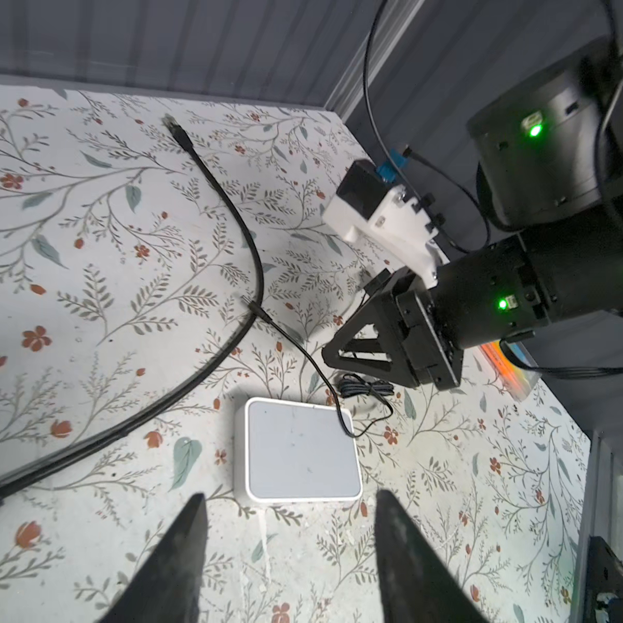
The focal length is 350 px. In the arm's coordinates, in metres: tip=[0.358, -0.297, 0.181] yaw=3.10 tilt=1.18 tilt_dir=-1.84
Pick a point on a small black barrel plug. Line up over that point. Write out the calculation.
Small black barrel plug: at (254, 308)
Where the gripper would land: (154, 563)
Error right in the image ~ 0.048 m
Error up in the image ~ 0.191 m
Image right, in the arm's axes = (cos(yaw), sin(yaw)) = (cos(3.10), sin(3.10)) = (-0.999, 0.042)
Image up, in the arm's axes = (-sin(yaw), cos(yaw)) = (-0.042, -0.999)
Move = error right * image right + error up * image up = 0.048 * (-0.999, 0.042) + 0.191 * (-0.042, -0.999) = (-0.056, -0.189) m
Target = tip + move = (0.358, -0.297) + (-0.056, -0.189) = (0.302, -0.486) m
Distance to move = sqrt((-0.056)**2 + (-0.189)**2) = 0.197 m
Lined up before the move (within 0.02 m)? 0.197 >= 0.02, so no
